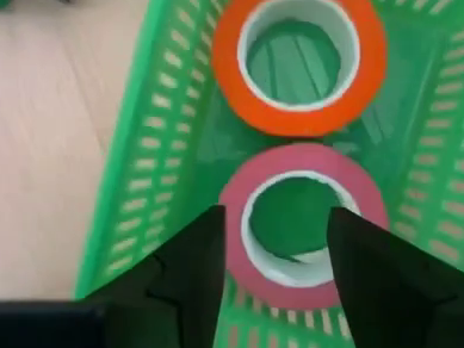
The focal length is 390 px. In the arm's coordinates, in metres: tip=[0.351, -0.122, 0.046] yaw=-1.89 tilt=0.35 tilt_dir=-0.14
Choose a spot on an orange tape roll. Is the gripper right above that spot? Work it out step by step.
Orange tape roll: pixel (299, 49)
Spot straight below the gripper: (279, 203)
Offset right in the image ≈ 0.008 m
Offset up in the image ≈ 0.062 m
Image right, in the arm's axes = (cos(yaw), sin(yaw)) = (cos(-1.89), sin(-1.89)) = (-0.314, -0.949)
Image up, in the arm's axes = (-sin(yaw), cos(yaw)) = (0.949, -0.314)
Move = offset right × image right + offset up × image up = 0.008 × (-0.314, -0.949) + 0.062 × (0.949, -0.314) = (0.056, -0.027) m
Target = tip + move = (0.351, -0.122) + (0.056, -0.027) = (0.407, -0.149) m
Distance to move = √(0.056² + (-0.027)²) = 0.062 m
Lined up (within 0.02 m)? 0.062 ≥ 0.02, so no
